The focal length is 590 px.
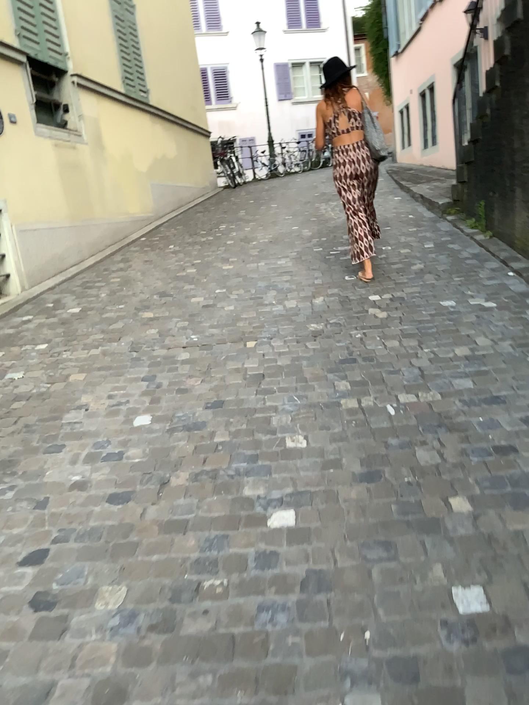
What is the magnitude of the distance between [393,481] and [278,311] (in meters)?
2.16

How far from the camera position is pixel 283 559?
6.10 ft

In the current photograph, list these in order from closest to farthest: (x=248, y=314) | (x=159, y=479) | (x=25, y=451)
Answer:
1. (x=159, y=479)
2. (x=25, y=451)
3. (x=248, y=314)

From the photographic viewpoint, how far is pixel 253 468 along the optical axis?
236cm

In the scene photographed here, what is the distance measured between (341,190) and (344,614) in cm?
361

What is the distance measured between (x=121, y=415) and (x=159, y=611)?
1.31 m

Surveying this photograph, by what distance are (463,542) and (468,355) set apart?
58.1 inches

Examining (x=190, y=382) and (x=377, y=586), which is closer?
(x=377, y=586)

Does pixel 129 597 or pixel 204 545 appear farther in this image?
pixel 204 545

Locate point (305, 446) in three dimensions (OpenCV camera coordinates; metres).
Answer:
(0.18, 0.43, 2.48)

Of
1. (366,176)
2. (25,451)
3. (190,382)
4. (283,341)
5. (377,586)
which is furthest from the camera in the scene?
(366,176)

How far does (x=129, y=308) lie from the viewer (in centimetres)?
461

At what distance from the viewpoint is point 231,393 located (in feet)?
9.87

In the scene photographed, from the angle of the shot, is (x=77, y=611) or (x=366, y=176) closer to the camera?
(x=77, y=611)

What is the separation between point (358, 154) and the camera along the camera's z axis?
454cm

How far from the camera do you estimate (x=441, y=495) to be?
207 centimetres

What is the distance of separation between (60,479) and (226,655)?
3.79 ft

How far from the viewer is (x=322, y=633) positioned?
5.19ft

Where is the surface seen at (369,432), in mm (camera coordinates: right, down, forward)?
(453, 375, 2521)

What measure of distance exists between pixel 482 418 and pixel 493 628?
3.67 ft

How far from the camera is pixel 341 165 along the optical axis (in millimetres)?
4586

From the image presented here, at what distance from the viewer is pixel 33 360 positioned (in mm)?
3723

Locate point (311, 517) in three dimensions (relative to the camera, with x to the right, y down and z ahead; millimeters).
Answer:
(166, 598, 2037)
